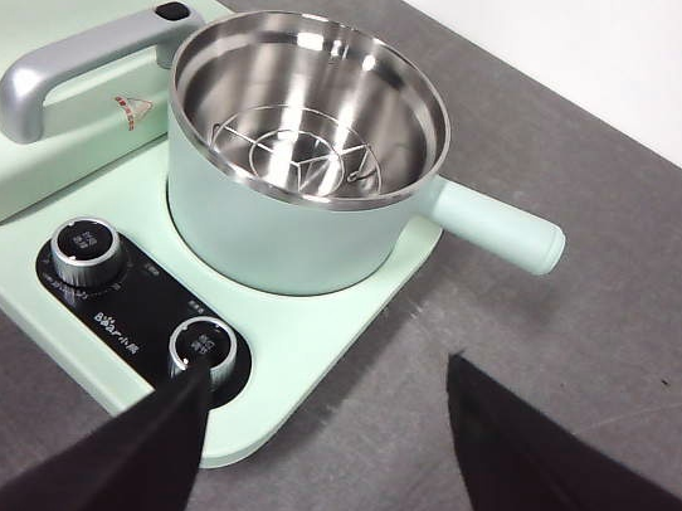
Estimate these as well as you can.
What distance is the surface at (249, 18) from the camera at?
It's 32.7 centimetres away.

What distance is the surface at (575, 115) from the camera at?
About 63.7 centimetres from the camera.

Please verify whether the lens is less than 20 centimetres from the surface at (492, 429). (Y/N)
Y.

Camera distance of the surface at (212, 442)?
Looks like 27.3 centimetres.

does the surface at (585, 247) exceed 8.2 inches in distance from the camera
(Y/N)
Y.

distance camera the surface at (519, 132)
I'd say 58.9 centimetres.

